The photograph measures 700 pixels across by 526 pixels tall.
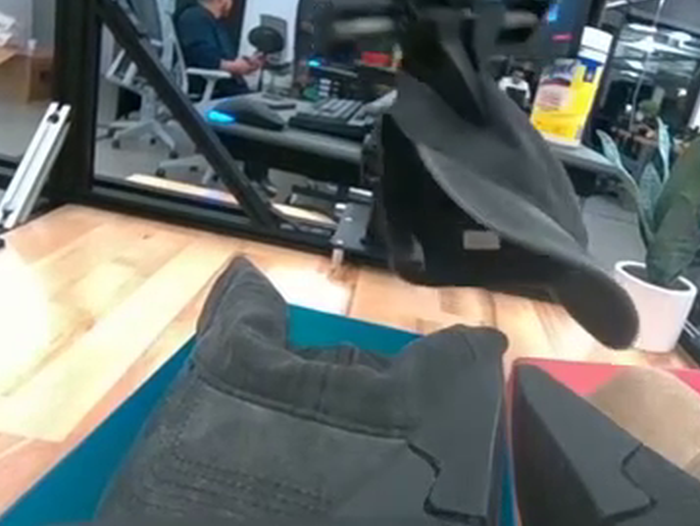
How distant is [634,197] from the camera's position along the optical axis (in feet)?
2.182

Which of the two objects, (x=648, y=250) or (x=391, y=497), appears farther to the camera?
(x=648, y=250)

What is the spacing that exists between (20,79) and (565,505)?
18.523 ft

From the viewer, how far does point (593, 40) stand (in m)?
1.052

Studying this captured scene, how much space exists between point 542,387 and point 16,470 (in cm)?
33.3

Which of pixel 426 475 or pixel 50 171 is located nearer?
pixel 426 475

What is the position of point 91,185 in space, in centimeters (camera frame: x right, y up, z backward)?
(-28.7, 8.7, -77.3)

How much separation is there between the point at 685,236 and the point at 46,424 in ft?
1.924

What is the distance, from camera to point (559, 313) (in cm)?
72.0

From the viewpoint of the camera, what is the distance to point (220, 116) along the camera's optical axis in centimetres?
112.1

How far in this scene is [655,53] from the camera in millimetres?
4405

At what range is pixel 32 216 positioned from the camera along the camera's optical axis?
70.0 cm

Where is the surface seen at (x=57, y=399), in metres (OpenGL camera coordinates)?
(-0.178, -0.085, -0.421)

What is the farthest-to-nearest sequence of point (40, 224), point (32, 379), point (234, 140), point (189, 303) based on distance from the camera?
point (234, 140) → point (40, 224) → point (189, 303) → point (32, 379)

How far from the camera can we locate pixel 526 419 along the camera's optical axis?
8.3 cm

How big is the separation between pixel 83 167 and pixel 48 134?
5.3 centimetres

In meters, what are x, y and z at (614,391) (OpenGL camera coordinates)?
(0.161, -0.078, -0.366)

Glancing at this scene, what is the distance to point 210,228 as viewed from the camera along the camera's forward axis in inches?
30.16

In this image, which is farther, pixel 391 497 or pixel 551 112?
pixel 551 112

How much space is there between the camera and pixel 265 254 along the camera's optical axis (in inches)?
28.78

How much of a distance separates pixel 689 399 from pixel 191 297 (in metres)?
0.416

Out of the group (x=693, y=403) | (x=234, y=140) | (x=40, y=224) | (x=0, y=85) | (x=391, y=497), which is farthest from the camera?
(x=0, y=85)

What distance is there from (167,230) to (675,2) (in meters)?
4.876
